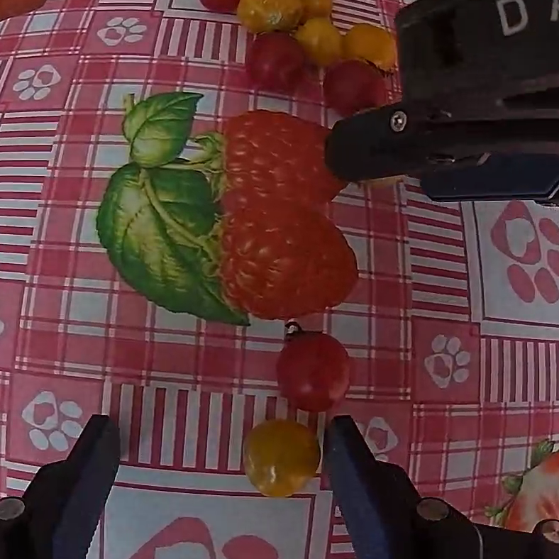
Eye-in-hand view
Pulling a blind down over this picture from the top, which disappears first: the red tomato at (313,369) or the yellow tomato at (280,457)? the red tomato
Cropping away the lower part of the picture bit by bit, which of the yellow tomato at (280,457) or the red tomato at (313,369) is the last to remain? the red tomato
